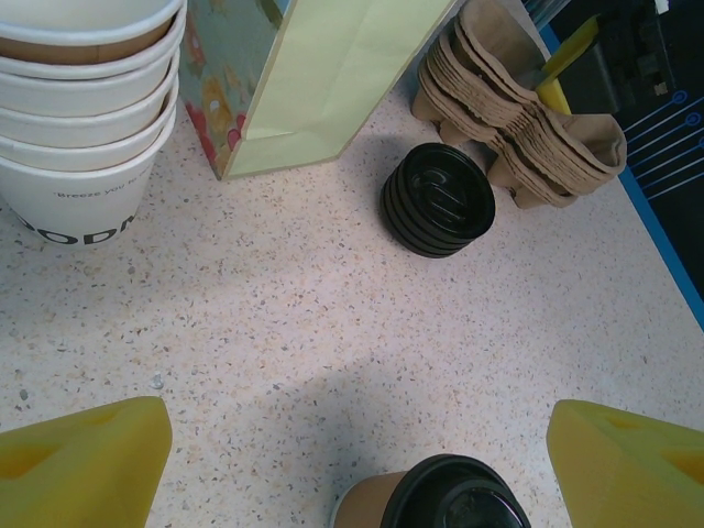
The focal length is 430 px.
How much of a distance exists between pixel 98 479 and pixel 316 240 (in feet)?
0.899

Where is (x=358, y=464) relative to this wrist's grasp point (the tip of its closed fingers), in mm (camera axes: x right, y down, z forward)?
(3, 102, 195)

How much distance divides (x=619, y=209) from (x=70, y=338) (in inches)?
25.09

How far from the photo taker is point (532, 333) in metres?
0.413

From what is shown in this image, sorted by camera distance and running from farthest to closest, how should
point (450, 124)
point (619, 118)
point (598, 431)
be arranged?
point (619, 118)
point (450, 124)
point (598, 431)

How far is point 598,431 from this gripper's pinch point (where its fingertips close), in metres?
0.046

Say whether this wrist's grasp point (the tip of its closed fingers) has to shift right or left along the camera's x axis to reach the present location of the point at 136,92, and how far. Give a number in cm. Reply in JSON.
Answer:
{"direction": "left", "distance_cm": 7.6}

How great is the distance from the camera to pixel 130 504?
3.13 inches

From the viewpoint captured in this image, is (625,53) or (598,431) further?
(625,53)

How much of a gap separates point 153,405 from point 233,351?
0.196 meters

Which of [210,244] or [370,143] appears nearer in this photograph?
[210,244]

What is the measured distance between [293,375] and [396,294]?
0.369ft

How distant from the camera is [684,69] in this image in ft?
1.916

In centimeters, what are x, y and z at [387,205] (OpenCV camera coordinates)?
(3.0, -4.8, 35.5)

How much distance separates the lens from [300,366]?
295mm

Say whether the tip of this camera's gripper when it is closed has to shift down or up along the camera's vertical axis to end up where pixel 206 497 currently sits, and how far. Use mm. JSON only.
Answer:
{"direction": "down", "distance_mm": 99}

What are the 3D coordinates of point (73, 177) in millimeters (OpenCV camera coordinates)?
(-110, -34, 168)

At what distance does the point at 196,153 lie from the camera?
31.8 centimetres

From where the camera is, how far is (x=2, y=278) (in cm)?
23.4

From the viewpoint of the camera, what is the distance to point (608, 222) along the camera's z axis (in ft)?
1.826

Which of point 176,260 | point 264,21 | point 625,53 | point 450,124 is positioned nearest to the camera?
point 264,21

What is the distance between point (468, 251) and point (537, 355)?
0.118m

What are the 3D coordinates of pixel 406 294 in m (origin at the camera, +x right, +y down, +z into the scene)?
(0.046, 0.026, 0.359)

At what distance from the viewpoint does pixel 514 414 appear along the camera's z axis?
1.199 feet

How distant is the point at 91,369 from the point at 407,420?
21.1 cm

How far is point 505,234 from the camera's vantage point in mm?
449

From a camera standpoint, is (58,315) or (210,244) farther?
(210,244)
